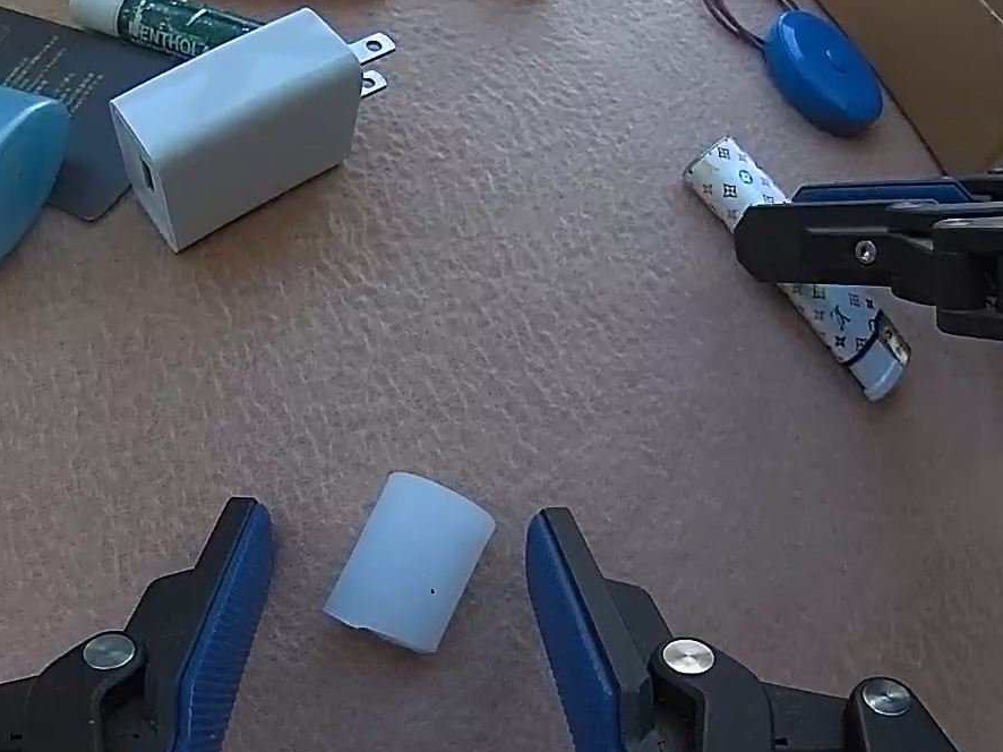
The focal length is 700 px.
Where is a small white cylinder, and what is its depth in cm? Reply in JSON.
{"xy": [404, 578], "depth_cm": 11.5}
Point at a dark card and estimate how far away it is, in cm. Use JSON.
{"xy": [1, 45], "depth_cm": 16.2}
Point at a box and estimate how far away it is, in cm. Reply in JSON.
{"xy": [970, 82], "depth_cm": 17.6}
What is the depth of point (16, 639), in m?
0.11
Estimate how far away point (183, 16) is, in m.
0.15
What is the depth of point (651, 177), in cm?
17.4
